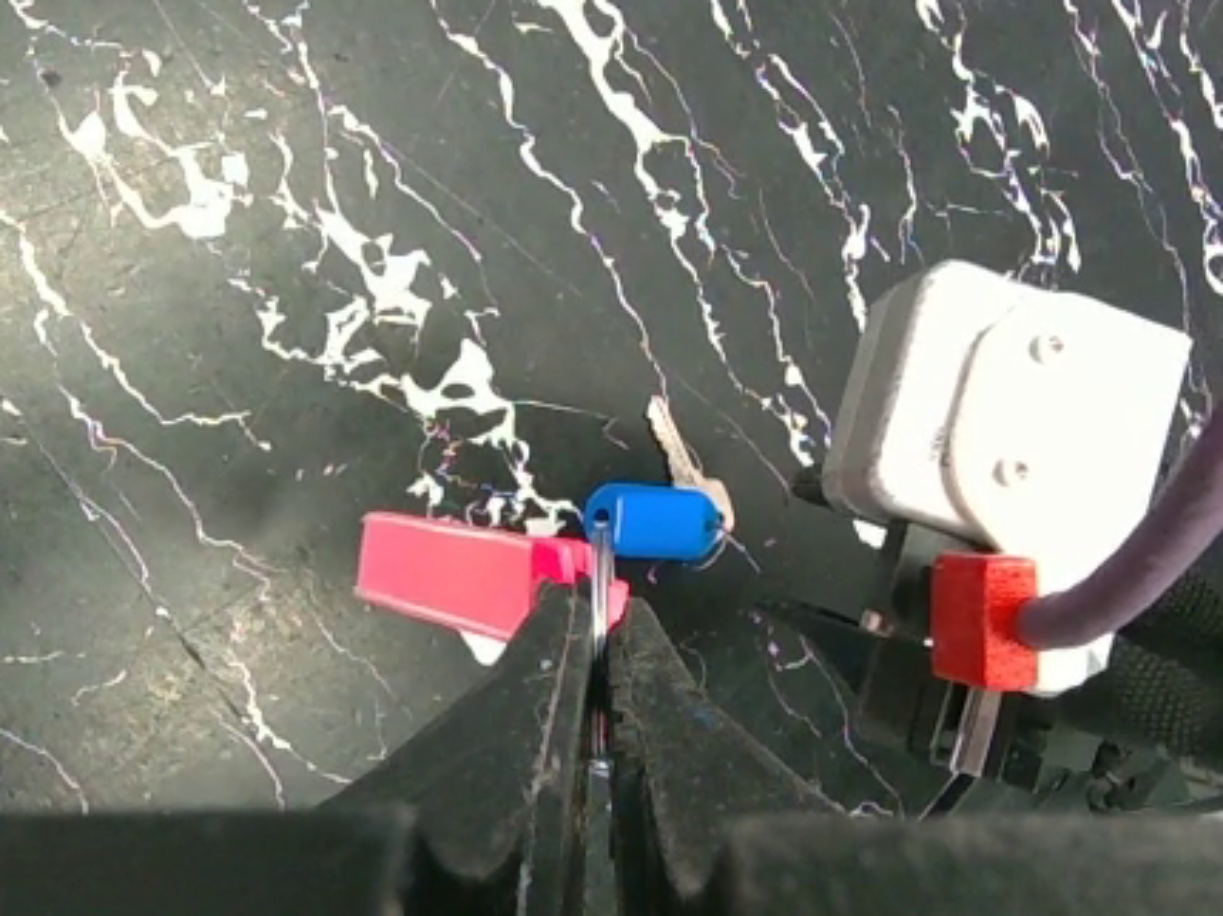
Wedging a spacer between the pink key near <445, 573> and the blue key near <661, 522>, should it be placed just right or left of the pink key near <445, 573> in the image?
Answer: right
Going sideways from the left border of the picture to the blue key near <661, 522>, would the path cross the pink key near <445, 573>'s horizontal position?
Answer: yes
